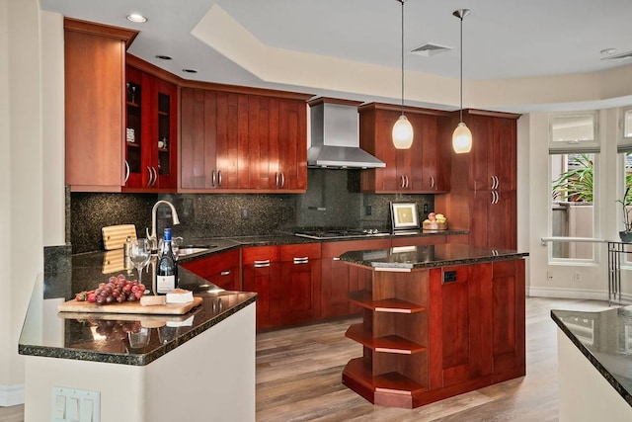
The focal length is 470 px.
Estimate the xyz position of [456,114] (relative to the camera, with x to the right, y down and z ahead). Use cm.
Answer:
(177, -122, 589)

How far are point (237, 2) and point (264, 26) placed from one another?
53 cm

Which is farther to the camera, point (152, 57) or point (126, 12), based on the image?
point (152, 57)

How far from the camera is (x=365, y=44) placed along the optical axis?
429 cm

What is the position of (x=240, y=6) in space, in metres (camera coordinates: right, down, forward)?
(-0.54, -1.45, 3.32)

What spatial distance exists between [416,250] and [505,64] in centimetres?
266

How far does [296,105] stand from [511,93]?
265cm

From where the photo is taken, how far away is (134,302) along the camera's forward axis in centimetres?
173

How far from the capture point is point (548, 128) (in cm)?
623

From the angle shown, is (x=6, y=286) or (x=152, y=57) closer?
(x=6, y=286)

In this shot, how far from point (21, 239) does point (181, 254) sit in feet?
3.46

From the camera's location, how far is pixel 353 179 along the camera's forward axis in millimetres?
5695

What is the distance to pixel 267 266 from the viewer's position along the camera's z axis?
4480 millimetres

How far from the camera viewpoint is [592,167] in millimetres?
6117

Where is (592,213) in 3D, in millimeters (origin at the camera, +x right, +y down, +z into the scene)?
(3614, 39, 6109)

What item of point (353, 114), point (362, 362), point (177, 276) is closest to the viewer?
point (177, 276)

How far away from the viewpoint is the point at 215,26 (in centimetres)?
345

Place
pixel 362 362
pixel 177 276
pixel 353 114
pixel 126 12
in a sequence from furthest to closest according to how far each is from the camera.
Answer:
1. pixel 353 114
2. pixel 362 362
3. pixel 126 12
4. pixel 177 276

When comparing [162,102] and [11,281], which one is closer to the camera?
[11,281]

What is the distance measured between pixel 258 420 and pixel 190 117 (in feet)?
9.12

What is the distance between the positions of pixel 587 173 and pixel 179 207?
5.16 meters

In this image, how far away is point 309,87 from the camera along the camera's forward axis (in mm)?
4645

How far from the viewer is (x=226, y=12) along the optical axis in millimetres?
3484
